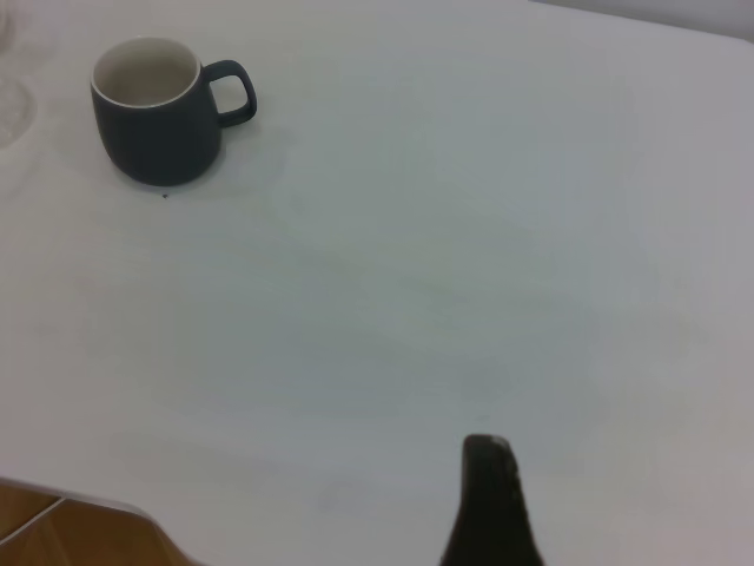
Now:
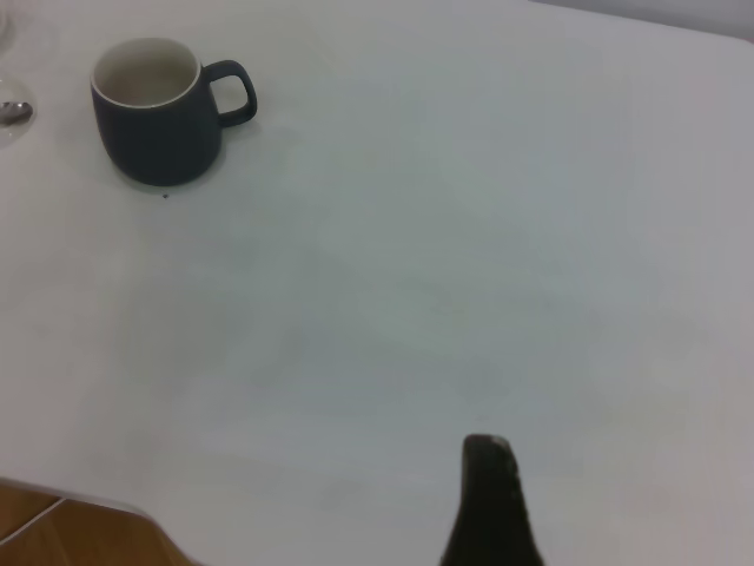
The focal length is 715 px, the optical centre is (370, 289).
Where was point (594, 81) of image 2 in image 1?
[594, 82]
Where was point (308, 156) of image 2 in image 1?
[307, 156]
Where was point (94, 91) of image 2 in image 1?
[94, 91]
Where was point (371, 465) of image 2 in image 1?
[371, 465]
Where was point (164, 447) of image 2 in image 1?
[163, 447]
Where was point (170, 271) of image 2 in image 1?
[169, 271]
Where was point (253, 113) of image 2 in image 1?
[253, 113]
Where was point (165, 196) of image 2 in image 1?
[165, 196]
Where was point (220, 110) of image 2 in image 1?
[220, 110]
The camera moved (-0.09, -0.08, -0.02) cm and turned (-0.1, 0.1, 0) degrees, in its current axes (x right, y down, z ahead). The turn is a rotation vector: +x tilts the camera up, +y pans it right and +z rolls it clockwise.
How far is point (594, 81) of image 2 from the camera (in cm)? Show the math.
Same point in image 1: (594, 82)
Lens distortion: small
Without the rotation = (594, 82) rotated by (0.1, -0.1, 0) degrees = (593, 81)
Shift in x = 593 − 594 = -1 px, too small to triangulate
Depth by eye ≈ 67.4 cm
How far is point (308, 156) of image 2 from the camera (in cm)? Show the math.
Same point in image 1: (307, 156)
Lens distortion: small
Without the rotation = (307, 156) rotated by (0.1, -0.1, 0) degrees = (306, 155)
Shift in x = 306 − 308 = -2 px, too small to triangulate
Depth by eye ≈ 61.5 cm
